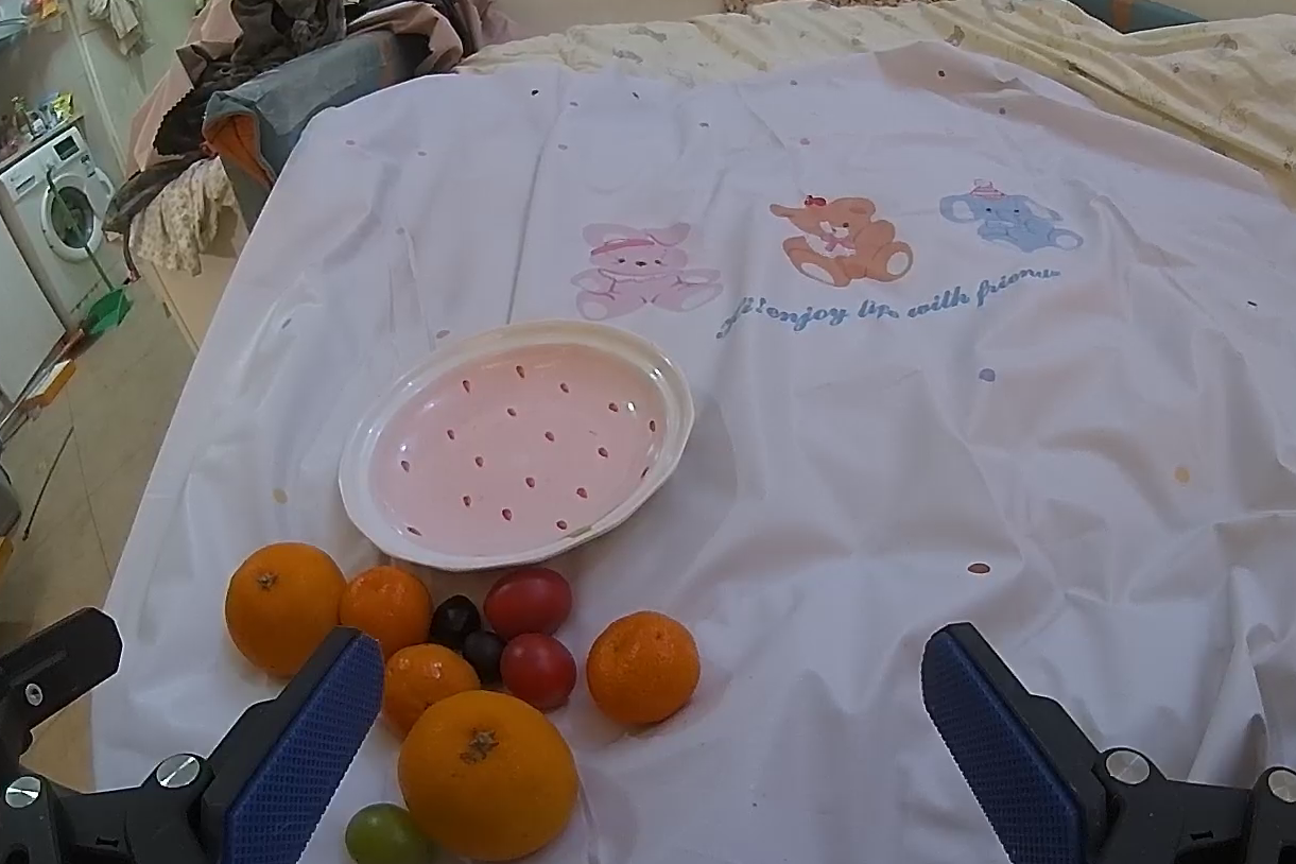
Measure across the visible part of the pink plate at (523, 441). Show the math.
True span: about 19.7 cm
Opposite edges: (352, 518), (678, 371)
Span in the image = sqrt((678 - 352)^2 + (518 - 371)^2) = 358 px
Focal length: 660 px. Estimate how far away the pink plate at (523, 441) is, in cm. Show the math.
Depth = focal length * true span / span in the image = 660 * 19.7 / 358 = 36.3 cm
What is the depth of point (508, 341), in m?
0.420
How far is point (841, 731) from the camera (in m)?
0.208
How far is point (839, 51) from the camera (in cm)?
90.3
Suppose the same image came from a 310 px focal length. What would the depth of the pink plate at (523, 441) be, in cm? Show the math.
Depth = focal length * true span / span in the image = 310 * 19.7 / 358 = 17.1 cm
